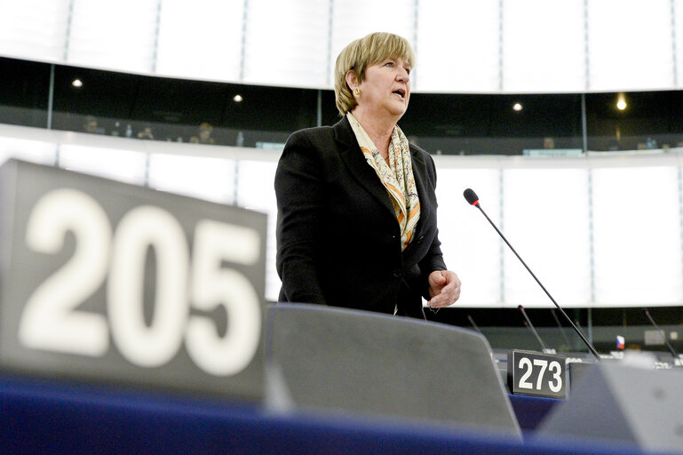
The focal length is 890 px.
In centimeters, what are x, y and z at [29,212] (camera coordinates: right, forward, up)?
(-17, 49, 1)

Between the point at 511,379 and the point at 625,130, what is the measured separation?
9.32 metres

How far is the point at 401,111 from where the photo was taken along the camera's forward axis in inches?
92.0

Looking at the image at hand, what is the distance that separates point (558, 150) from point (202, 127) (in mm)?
4683

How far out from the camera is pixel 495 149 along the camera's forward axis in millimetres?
11773

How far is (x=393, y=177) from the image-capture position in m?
2.19

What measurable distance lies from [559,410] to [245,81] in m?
11.1

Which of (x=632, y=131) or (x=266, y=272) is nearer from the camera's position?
(x=266, y=272)

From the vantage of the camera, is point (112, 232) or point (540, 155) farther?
point (540, 155)

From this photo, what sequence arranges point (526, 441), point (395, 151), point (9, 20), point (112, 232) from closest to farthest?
point (526, 441) → point (112, 232) → point (395, 151) → point (9, 20)

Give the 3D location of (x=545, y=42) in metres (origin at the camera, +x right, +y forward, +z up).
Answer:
(2.72, 11.80, 2.47)

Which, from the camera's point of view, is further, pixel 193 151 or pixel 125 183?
pixel 193 151

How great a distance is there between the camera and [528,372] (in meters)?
3.26

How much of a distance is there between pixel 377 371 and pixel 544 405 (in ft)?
6.95

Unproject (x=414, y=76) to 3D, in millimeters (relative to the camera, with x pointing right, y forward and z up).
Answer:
(965, 11750, 1996)

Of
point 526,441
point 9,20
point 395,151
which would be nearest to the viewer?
point 526,441

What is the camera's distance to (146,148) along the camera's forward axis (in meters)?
11.3

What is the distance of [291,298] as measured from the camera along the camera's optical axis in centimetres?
197

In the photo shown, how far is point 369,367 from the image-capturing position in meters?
1.09

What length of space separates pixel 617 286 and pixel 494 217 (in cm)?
178

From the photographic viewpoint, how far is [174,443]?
42 centimetres

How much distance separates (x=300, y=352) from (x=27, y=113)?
34.8 feet

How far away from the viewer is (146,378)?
50 cm
